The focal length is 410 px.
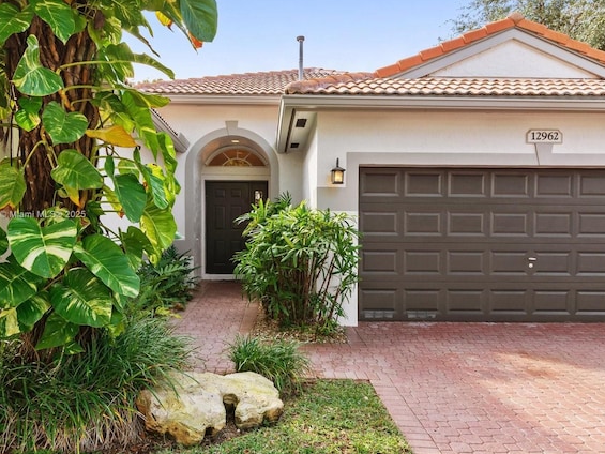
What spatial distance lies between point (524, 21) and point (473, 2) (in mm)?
11789

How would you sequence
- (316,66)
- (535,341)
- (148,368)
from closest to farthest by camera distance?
1. (148,368)
2. (535,341)
3. (316,66)

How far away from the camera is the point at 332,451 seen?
114 inches

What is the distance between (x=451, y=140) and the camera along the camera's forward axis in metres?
6.32

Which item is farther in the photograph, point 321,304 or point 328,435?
point 321,304

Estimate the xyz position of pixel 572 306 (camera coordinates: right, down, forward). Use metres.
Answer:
(4.23, 1.25, 6.60)

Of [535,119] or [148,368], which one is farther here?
[535,119]

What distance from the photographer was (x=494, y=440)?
3.22 metres

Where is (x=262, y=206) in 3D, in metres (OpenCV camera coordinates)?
(-0.66, -0.35, 6.82)

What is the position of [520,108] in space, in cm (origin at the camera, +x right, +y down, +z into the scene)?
(317, -172, 600)

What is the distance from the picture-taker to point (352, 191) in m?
6.22

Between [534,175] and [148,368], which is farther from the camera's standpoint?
[534,175]

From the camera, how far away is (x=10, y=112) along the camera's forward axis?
10.0 ft

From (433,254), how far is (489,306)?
1.23 metres

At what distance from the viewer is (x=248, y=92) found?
927 centimetres

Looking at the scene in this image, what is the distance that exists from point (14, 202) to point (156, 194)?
92 cm

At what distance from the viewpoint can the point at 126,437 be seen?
2927mm

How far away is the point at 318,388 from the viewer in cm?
399

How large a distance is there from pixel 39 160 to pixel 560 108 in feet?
21.5

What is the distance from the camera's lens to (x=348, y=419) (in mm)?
3401

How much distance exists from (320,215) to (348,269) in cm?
84

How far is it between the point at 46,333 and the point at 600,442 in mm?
4113

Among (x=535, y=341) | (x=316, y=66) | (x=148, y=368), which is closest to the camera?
(x=148, y=368)
